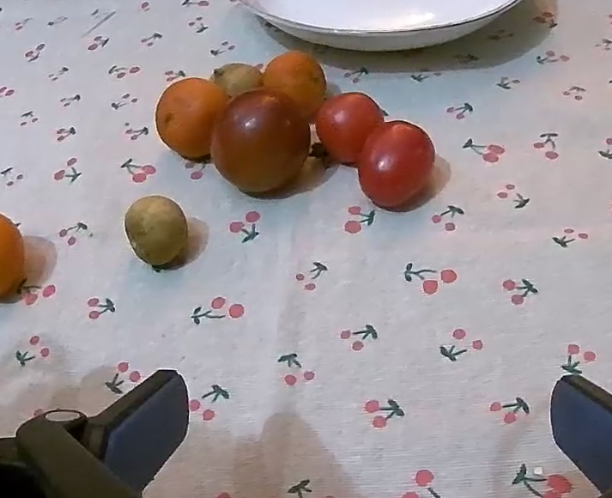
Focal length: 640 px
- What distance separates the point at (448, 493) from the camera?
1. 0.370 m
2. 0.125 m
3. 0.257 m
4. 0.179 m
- 4.
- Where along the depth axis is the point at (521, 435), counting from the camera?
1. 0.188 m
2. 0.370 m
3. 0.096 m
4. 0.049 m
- 1.
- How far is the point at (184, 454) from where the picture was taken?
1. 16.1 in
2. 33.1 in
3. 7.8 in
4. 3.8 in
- 3.
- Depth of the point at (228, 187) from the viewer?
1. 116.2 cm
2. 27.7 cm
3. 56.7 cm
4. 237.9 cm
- 2.
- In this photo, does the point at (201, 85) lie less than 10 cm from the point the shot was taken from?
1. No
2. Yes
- 1.
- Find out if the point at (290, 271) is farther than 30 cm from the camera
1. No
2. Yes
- 1.
